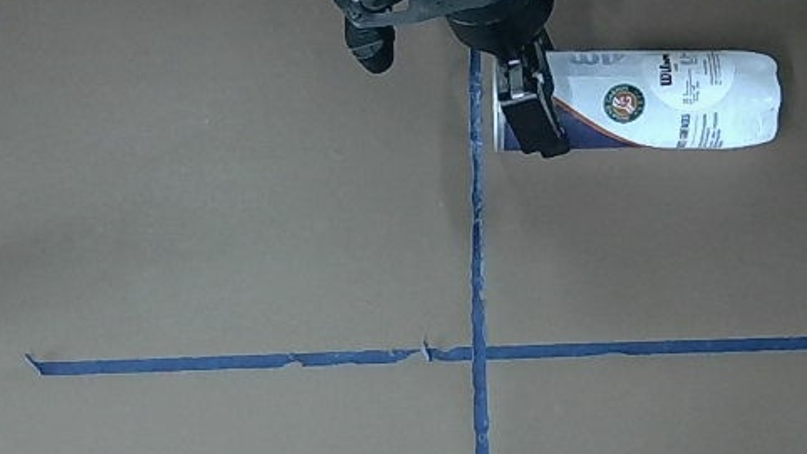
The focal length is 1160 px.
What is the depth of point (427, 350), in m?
0.833
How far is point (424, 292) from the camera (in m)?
0.849
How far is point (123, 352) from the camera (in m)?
0.819
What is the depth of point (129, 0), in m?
0.940
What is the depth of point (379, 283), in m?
0.853
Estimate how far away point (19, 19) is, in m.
0.925
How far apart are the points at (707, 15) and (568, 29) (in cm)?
11.7
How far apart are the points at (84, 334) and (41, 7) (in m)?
0.285
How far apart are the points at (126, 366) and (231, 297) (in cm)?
8.6
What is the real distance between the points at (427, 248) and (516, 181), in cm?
8.6
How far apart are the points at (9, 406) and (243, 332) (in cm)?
16.5
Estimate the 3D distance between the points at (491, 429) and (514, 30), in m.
0.277
